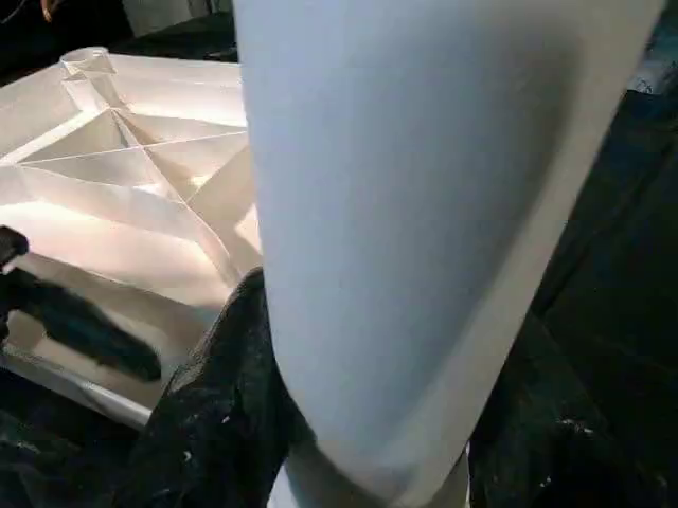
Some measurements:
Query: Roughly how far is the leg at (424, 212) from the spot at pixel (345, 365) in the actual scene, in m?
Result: about 0.027 m
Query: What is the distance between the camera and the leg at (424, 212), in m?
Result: about 0.046 m
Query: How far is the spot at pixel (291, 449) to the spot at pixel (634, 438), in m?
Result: about 0.155 m
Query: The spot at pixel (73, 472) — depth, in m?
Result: about 0.173 m
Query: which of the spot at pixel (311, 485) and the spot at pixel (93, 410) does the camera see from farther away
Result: the spot at pixel (93, 410)
